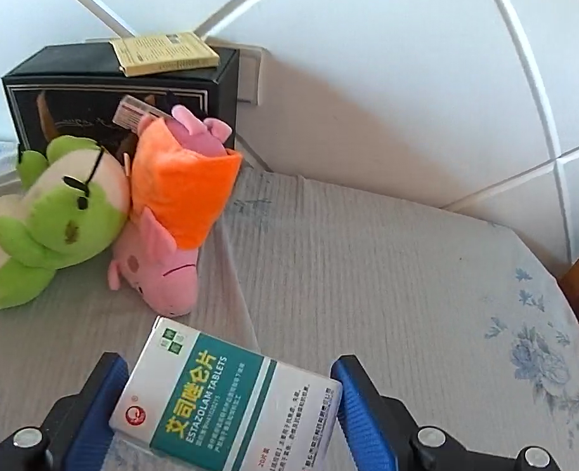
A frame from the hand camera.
how far is it the black box at (100, 103) to the orange-pink plush at (176, 211)
=> It's about 6.9 inches.
Which one is closer up, the black box at (100, 103) or the orange-pink plush at (176, 211)?
=> The orange-pink plush, it seems.
depth check: the pill box at (227, 409) vs the grey flowered bedspread at (354, 261), which is farther
=> The grey flowered bedspread is the farther one.
how far away is point (448, 470) from the camera in this shot
=> It's about 2.5 inches away.
The green plush at (43, 230) and point (214, 31): which is further from the camera?
=> Looks like point (214, 31).
Is point (434, 131) out past 10 inches from the camera? Yes or no?
=> Yes
